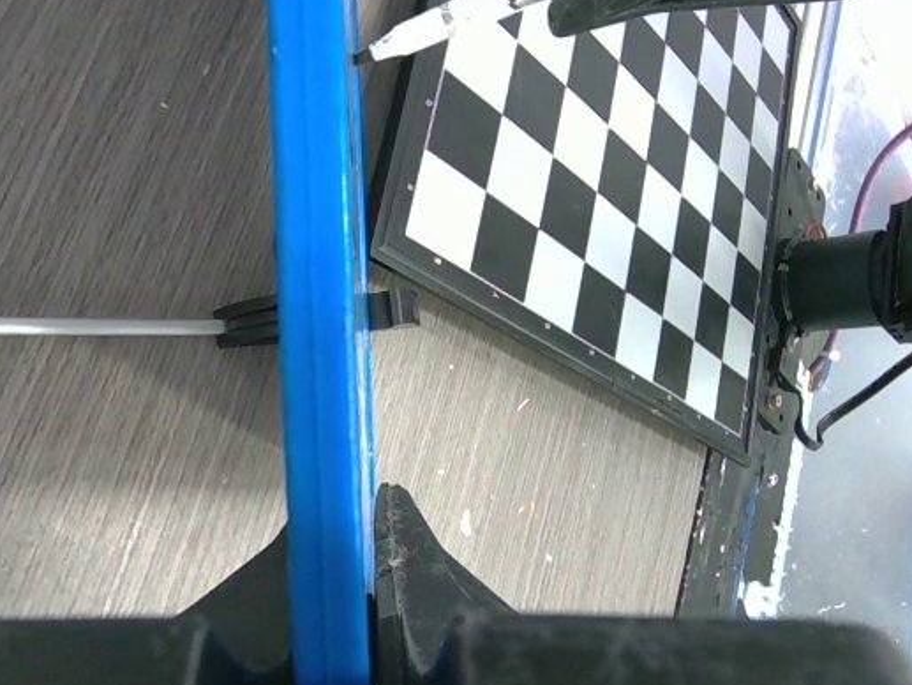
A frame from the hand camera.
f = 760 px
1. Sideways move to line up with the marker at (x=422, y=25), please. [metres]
right 0.017 metres
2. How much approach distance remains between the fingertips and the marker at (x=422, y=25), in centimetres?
12.5 centimetres
